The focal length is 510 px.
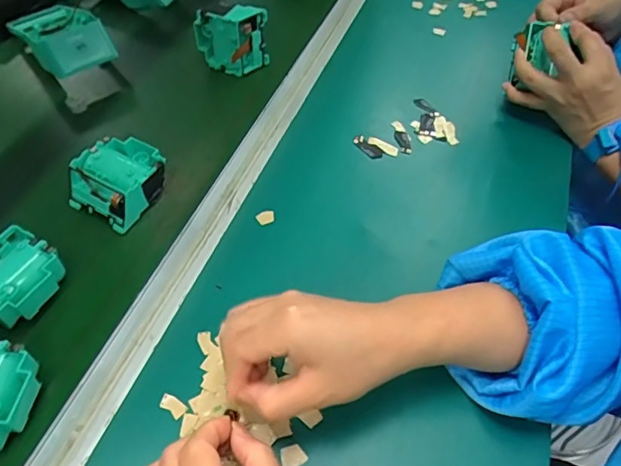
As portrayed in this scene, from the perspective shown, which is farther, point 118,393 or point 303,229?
point 303,229

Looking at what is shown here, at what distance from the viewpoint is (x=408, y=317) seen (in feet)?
1.118

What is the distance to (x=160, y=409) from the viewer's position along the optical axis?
37.4 centimetres

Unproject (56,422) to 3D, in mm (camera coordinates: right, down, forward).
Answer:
(-183, 137, 369)

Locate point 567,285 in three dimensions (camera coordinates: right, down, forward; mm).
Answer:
(177, 36, 350)

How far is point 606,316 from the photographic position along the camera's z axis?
34.5 centimetres

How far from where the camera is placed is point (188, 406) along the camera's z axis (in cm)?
37.6

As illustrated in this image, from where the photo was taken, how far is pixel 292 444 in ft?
1.182

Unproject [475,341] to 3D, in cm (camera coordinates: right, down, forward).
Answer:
(11.0, 7.2, 34.1)

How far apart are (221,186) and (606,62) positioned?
412 millimetres

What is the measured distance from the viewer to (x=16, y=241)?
0.423 m

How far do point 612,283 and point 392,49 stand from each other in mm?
434

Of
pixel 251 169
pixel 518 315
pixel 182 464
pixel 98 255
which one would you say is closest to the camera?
pixel 182 464

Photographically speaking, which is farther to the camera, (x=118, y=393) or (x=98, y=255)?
(x=98, y=255)

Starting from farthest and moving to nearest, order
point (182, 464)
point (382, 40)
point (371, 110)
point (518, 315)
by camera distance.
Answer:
point (382, 40)
point (371, 110)
point (518, 315)
point (182, 464)

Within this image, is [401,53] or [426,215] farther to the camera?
[401,53]

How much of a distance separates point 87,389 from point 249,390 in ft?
0.459

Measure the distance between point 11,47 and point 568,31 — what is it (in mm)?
676

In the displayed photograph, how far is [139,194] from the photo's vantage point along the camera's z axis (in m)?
0.468

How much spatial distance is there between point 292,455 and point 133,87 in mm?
470

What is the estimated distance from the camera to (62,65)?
1.908ft

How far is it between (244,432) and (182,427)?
0.238ft

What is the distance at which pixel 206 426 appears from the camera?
0.310 meters
